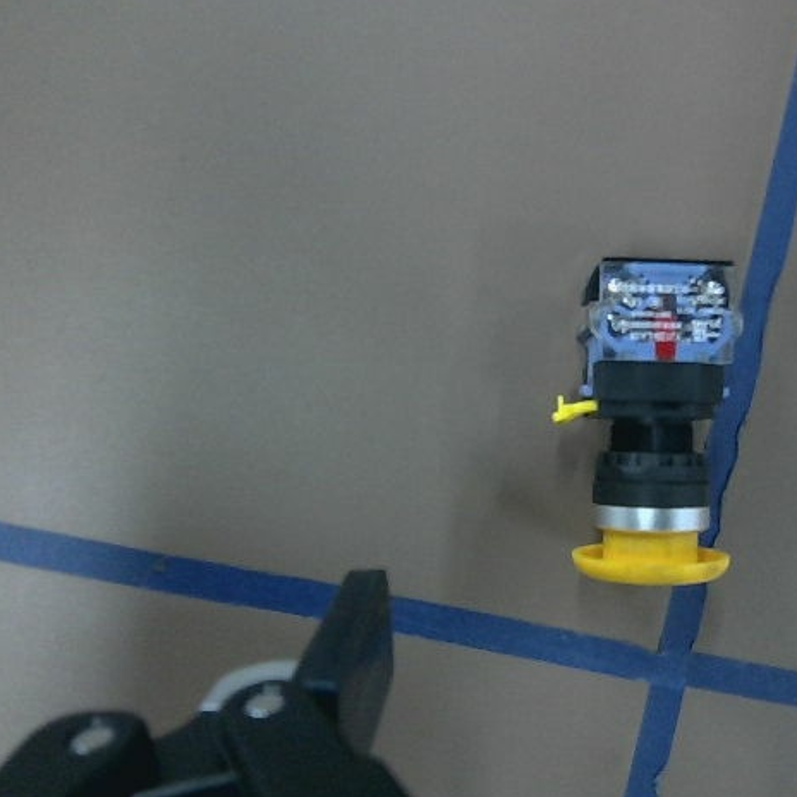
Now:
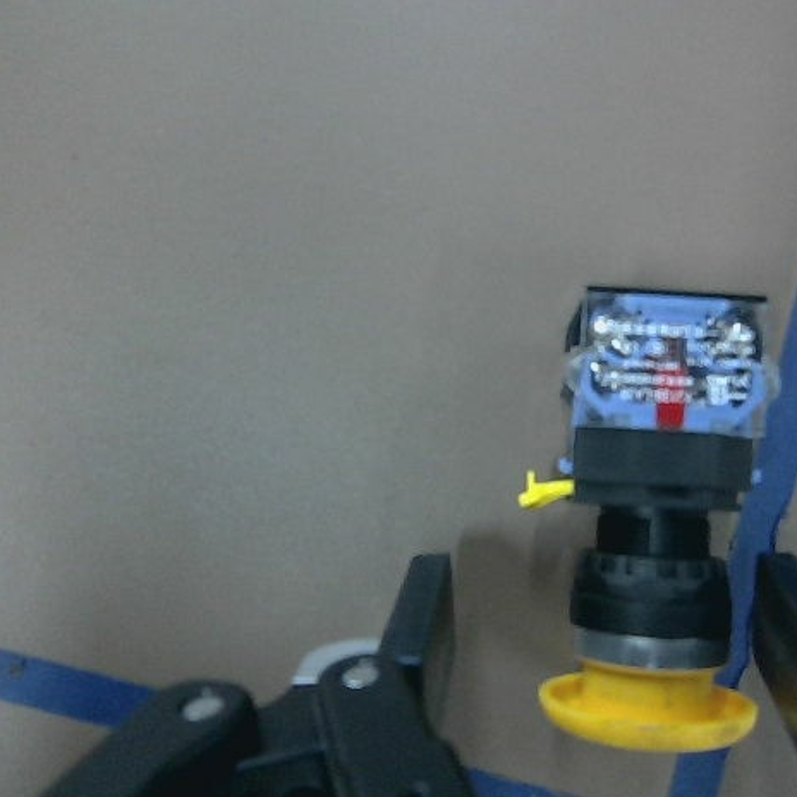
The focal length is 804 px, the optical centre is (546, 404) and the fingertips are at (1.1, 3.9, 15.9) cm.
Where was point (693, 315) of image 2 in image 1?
[680, 276]
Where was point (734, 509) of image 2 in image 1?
[709, 417]
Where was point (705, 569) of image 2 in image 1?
[692, 459]
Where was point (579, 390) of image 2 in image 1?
[599, 335]
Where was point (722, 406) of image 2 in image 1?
[702, 342]
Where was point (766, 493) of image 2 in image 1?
[731, 405]
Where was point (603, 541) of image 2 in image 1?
[615, 443]
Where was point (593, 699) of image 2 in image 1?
[614, 554]
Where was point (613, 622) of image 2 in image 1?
[627, 499]
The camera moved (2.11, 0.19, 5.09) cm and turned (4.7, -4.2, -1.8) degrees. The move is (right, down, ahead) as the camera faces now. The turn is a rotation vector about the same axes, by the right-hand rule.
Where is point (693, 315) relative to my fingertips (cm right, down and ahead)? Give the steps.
Same point in image 1: (680, 276)
Lens distortion: small
Without the rotation = (680, 276) rotated by (-4.7, 4.2, 1.8) degrees = (743, 347)
Parallax in x = 743 - 693 = 50 px
Pixels from centre = 743 - 546 = 197 px
Depth = (focal length * move right - pixels from centre * move ahead) / parallax = (804 * 2.11 - 197 * 5.09) / 50 = (1696.44 - 1002.73) / 50 = 693.71 / 50 = 13.9 cm
Right of the camera = (x - centre x) * depth / focal length = (693 - 546) * 13.9 / 804 = 2.5 cm
Down from the camera = (y - centre y) * depth / focal length = (315 - 404) * 13.9 / 804 = -1.5 cm
From the fingertips = (right, down, depth) - fingertips = (2.5, -1.5, 13.9) - (1.1, 3.9, 15.9) = (1.4, -5.4, -2.0) cm
If I closed now, would that point be between the fingertips? no
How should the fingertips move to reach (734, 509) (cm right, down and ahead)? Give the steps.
Same point in image 1: (709, 417)
Lens distortion: small
Without the rotation = (709, 417) rotated by (-4.7, 4.2, 1.8) degrees = (771, 490)
Parallax in x = 771 - 734 = 37 px
Pixels from centre = 771 - 546 = 225 px
Depth = (focal length * move right - pixels from centre * move ahead) / parallax = (804 * 2.11 - 225 * 5.09) / 37 = (1696.44 - 1145.25) / 37 = 551.19 / 37 = 14.9 cm
Right of the camera = (x - centre x) * depth / focal length = (734 - 546) * 14.9 / 804 = 3.5 cm
Down from the camera = (y - centre y) * depth / focal length = (509 - 404) * 14.9 / 804 = 1.9 cm
From the fingertips = (right, down, depth) - fingertips = (3.5, 1.9, 14.9) - (1.1, 3.9, 15.9) = (2.4, -2.0, -1.0) cm
If I closed now, would that point be between the fingertips? no
